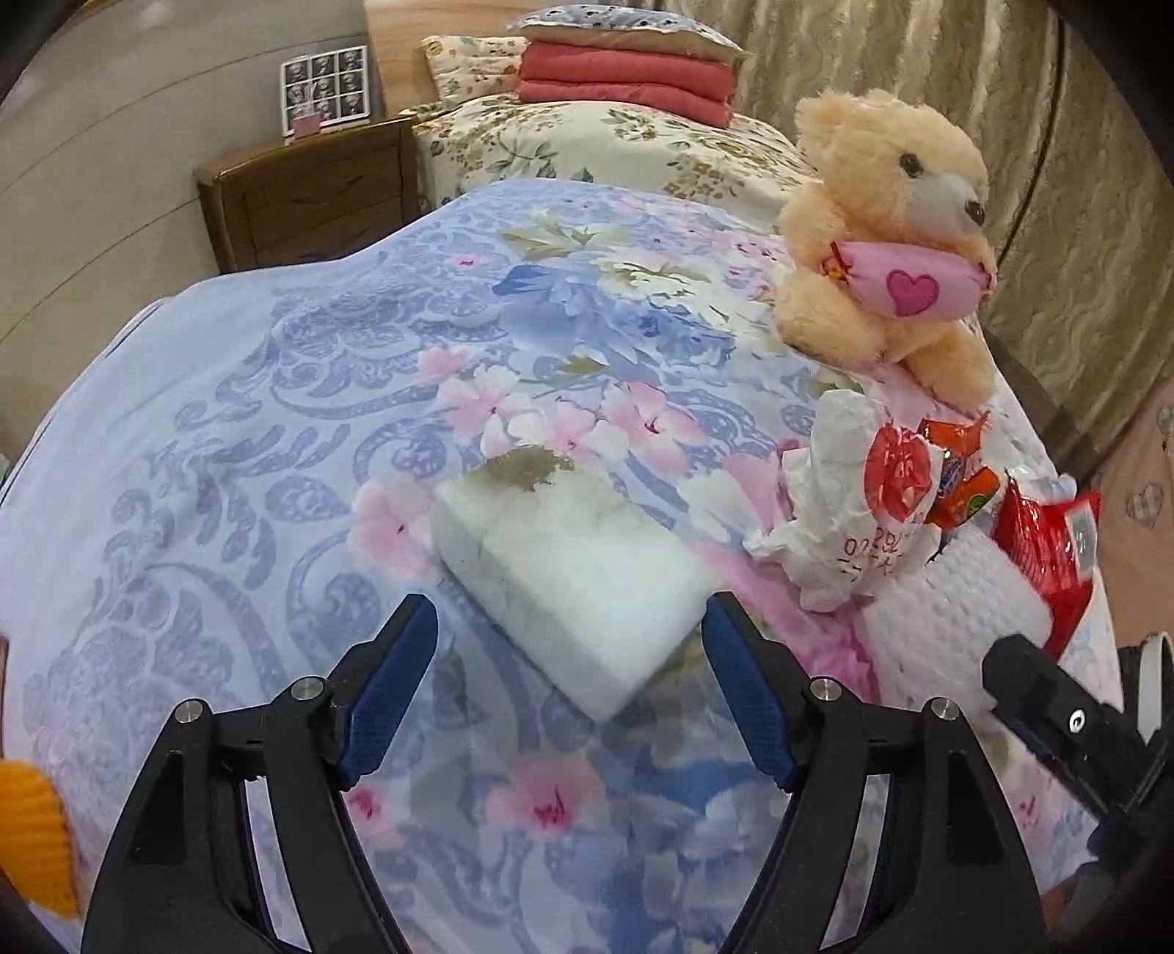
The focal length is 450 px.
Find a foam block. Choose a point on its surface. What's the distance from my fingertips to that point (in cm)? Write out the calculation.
Where the fingertips would meet: pixel (564, 601), depth ≈ 13.1 cm
Foam block: pixel (580, 573), depth ≈ 11.5 cm
Forward = object depth - fingertip depth = 11.5 - 13.1 = -1.6 cm
Right of the fingertips ≈ 0.4 cm
Down from the fingertips ≈ -1.1 cm
Total distance = sqrt(forward^2 + right^2 + down^2) = sqrt((-1.6)^2 + 0.4^2 + (-1.1)^2) = 2.0 cm
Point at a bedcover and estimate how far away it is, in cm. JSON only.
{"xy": [309, 381], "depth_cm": 19.0}
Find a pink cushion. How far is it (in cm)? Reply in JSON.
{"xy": [910, 282], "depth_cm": 17.5}
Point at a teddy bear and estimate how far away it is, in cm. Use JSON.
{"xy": [874, 220], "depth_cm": 18.1}
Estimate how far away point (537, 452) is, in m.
0.142
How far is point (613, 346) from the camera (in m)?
0.220
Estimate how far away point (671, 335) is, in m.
0.232
